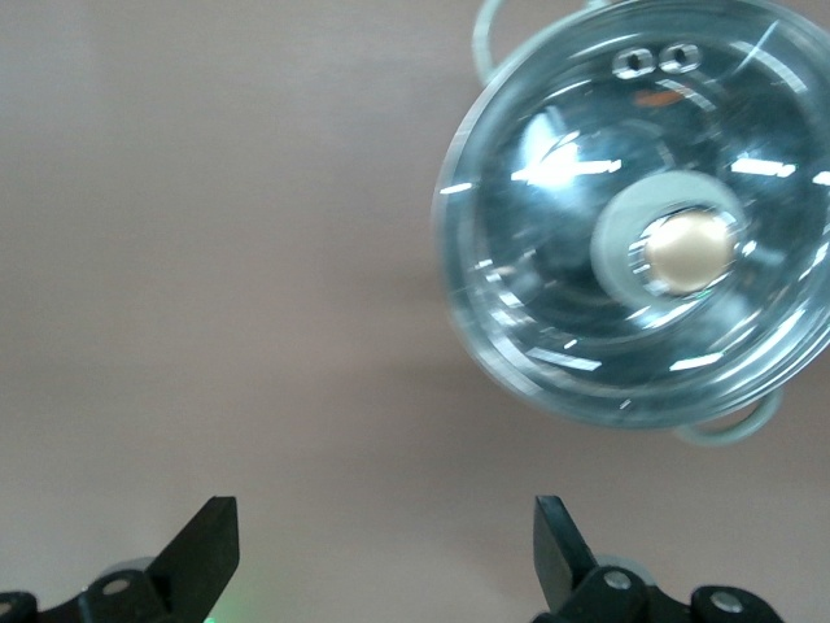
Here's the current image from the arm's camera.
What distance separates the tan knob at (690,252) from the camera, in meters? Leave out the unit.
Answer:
0.219
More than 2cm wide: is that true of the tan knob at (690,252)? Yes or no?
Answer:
Yes.
